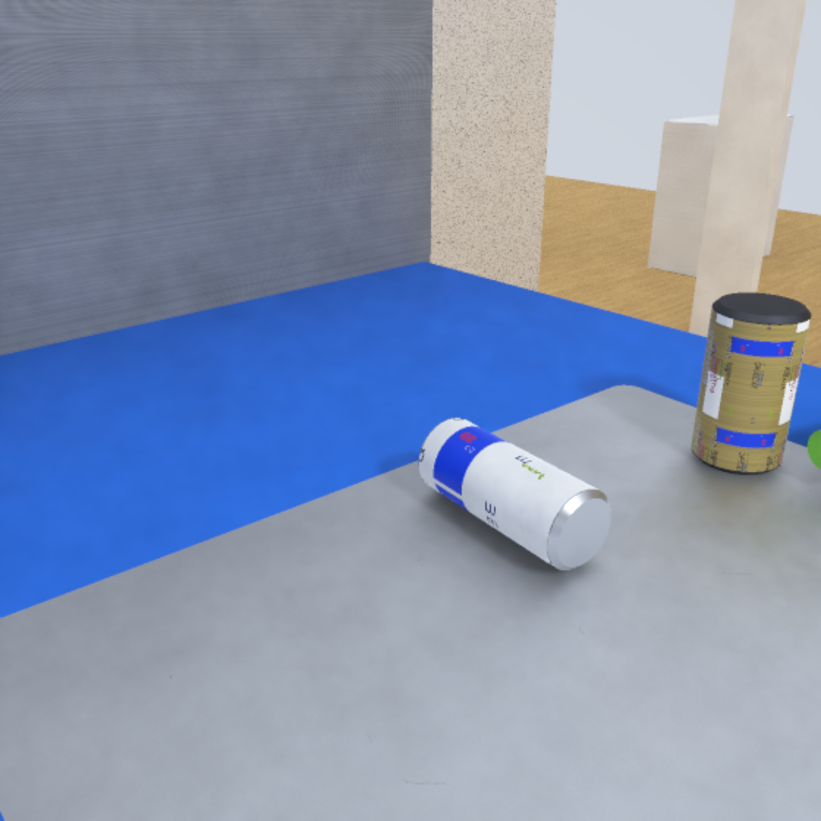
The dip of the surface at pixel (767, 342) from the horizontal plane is 90°.
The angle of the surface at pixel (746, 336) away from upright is 0°.
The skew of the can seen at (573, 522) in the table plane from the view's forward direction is 36°.
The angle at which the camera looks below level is 24°.
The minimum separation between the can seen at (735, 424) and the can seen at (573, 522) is 147 mm.
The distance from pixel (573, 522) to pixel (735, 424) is 188 mm.
